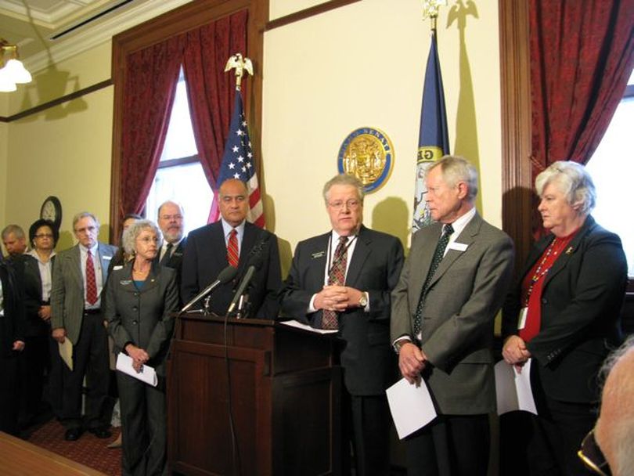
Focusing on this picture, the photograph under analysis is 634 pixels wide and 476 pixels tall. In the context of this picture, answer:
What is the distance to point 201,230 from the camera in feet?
12.6

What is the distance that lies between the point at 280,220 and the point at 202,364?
7.06 feet

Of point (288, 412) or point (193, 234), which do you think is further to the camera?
point (193, 234)

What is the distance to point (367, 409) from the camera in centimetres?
296

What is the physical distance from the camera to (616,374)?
34.7 inches

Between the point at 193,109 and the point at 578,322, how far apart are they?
13.3ft

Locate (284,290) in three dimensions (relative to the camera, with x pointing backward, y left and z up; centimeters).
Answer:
(-325, 17, -27)

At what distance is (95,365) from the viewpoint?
16.2ft

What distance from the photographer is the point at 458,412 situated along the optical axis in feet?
8.13

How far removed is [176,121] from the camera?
6.20 metres

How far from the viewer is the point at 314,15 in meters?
4.67

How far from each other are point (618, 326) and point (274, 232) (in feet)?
9.30

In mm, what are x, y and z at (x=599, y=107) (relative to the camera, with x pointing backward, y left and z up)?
(-3229, -1466, 675)

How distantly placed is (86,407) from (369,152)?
301 centimetres

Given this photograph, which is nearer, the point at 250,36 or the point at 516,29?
the point at 516,29

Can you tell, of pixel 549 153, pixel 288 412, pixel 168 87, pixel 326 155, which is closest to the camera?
pixel 288 412

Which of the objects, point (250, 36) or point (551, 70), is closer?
point (551, 70)

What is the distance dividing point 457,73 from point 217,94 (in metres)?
2.27

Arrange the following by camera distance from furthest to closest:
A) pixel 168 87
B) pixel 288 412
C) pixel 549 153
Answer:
pixel 168 87, pixel 549 153, pixel 288 412

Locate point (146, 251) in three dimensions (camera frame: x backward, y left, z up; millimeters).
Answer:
(-3645, 996, -80)

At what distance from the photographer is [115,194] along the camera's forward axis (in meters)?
6.41

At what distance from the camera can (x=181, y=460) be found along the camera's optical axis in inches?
114

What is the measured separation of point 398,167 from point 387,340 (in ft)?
4.85
